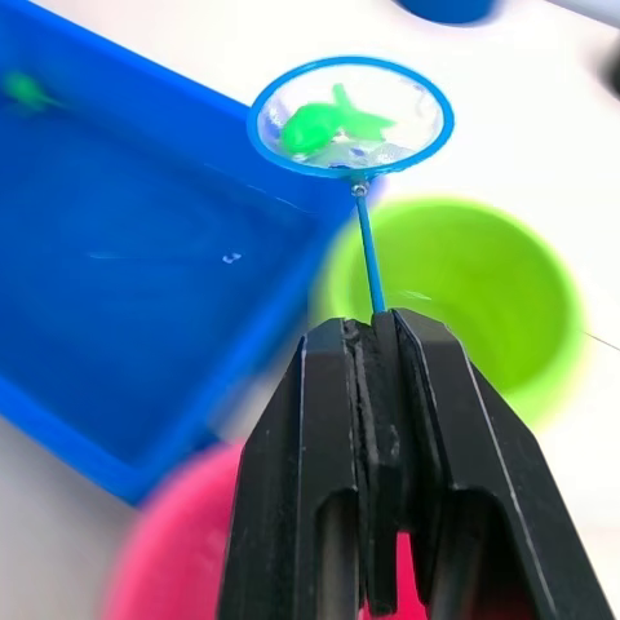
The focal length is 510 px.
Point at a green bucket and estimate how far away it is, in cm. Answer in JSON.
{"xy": [482, 274], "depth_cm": 24.9}
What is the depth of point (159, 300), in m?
0.272
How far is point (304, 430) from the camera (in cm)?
6.1
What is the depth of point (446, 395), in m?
0.065
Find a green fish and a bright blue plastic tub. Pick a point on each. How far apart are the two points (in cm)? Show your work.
Green fish: pixel (20, 87), depth ≈ 33.7 cm
Bright blue plastic tub: pixel (144, 302), depth ≈ 27.1 cm
Offset across the image ≈ 18.4 cm
Depth offset = 33.7 - 27.1 = 6.6 cm
Total distance = √(offset across the image² + depth offset²) = √(18.4² + 6.6²) = 19.5 cm
